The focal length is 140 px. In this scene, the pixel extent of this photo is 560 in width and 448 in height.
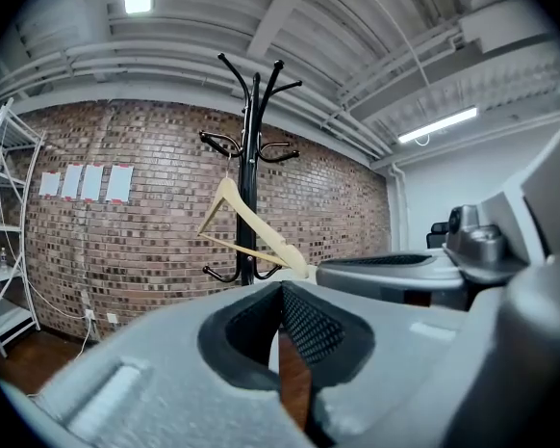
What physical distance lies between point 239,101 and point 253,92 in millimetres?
1397

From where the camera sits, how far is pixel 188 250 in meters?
1.072

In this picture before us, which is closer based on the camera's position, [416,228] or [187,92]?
[187,92]

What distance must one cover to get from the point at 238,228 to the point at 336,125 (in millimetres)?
2133

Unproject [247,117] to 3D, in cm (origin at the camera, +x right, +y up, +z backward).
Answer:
(-9.7, 31.4, -36.2)

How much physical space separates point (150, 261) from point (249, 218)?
1.211 metres

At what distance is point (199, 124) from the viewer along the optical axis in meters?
1.115

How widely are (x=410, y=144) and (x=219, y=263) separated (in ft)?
11.579

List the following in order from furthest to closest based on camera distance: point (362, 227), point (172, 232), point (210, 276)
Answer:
point (362, 227) → point (210, 276) → point (172, 232)

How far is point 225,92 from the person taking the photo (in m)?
1.234

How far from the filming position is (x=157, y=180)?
953 millimetres

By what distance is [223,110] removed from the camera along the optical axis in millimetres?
1233

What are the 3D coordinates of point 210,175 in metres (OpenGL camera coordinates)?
(-0.620, 0.420, -1.178)

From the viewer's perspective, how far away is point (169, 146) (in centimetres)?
99.2

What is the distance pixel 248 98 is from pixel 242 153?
20.6 cm

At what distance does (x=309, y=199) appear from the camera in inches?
67.68

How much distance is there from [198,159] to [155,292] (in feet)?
3.867

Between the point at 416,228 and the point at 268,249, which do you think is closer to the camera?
the point at 268,249

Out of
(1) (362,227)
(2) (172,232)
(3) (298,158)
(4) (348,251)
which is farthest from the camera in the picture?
(1) (362,227)

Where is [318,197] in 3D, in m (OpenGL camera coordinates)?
(0.483, 0.340, -1.792)

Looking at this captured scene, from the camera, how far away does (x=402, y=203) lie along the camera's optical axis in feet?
8.171

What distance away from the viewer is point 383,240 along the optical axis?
2.733 meters

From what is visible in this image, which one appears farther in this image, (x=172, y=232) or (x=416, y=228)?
(x=416, y=228)
